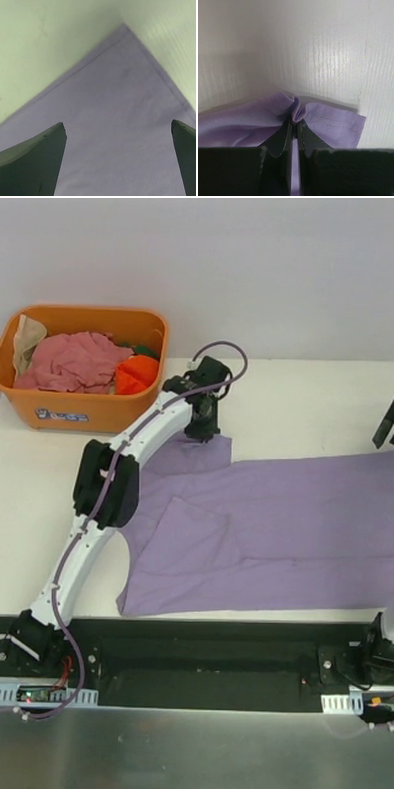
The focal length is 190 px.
- far object point (98,32) vs point (13,68): point (13,68)
- deeper of point (163,88) and point (58,119): point (58,119)
- sensor-to-point (190,128) distance: 119 millimeters
- point (163,88) / point (190,128) distance: 98 millimeters
- point (115,163) camera distance: 252 millimeters
- camera-to-point (120,111) distance: 229 millimeters
- straight-line distance point (98,32) to point (58,119): 114 millimeters
